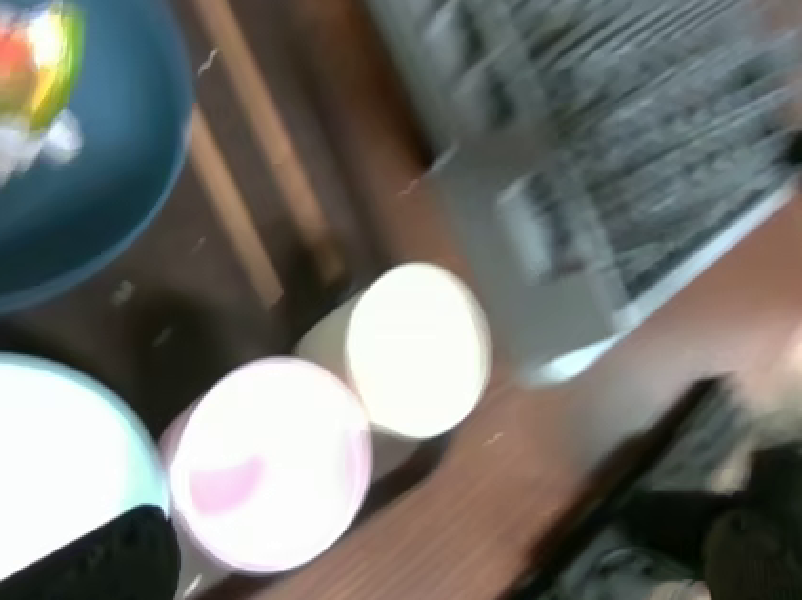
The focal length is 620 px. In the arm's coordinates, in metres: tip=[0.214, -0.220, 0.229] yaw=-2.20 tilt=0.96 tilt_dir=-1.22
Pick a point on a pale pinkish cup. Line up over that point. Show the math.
Pale pinkish cup: pixel (269, 444)
Going straight down, the gripper lands at: (109, 518)
Gap right in the picture: about 0.039 m
Gap up in the picture: about 0.030 m
Picture right, in the arm's axes = (cos(yaw), sin(yaw)) = (cos(-2.20), sin(-2.20)) = (-0.589, -0.808)
Picture up, in the arm's axes = (-sin(yaw), cos(yaw)) = (0.808, -0.589)
Move = gap right * picture right + gap up * picture up = 0.039 * (-0.589, -0.808) + 0.030 * (0.808, -0.589) = (0.001, -0.049) m
Goal = tip + move = (0.214, -0.220) + (0.001, -0.049) = (0.215, -0.269) m
Length of the move = sqrt(0.001^2 + (-0.049)^2) = 0.049 m
Lined up to begin with (within 0.02 m)? 0.049 >= 0.02, so no
